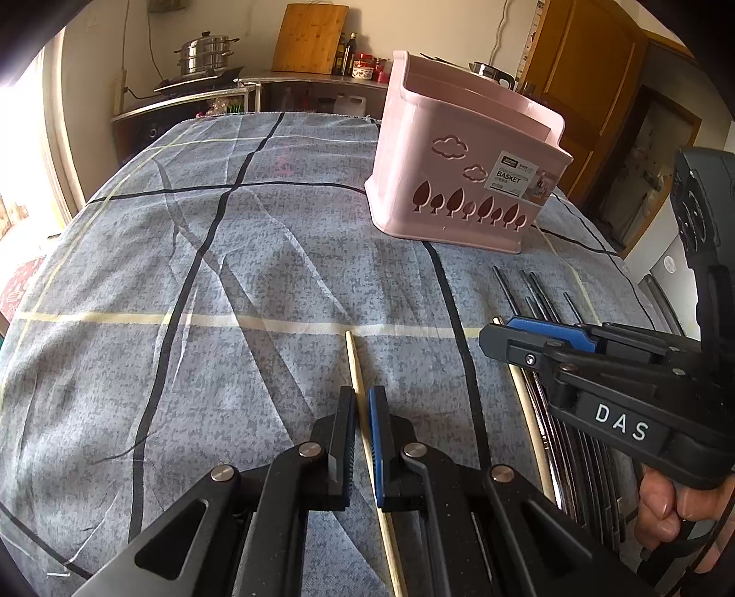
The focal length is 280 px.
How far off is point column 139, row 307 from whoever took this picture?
130 mm.
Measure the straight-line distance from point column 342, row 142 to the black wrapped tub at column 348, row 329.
There isn't a black wrapped tub in this view.
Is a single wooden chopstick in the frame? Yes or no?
Yes.
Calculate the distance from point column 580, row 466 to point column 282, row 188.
310 mm.
